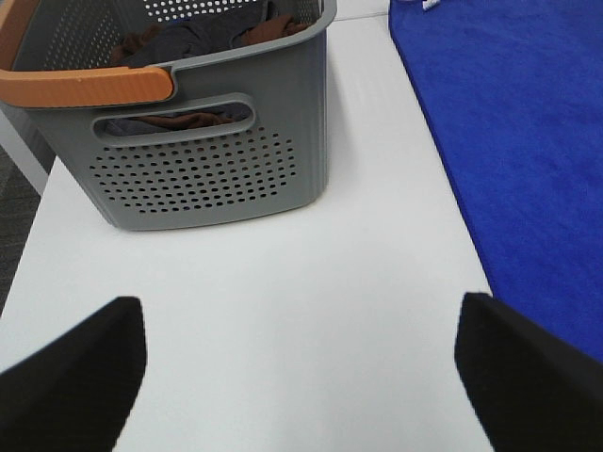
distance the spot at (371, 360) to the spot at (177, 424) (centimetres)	15.3
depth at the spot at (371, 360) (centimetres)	36.5
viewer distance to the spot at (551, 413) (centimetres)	8.1
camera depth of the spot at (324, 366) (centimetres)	36.4
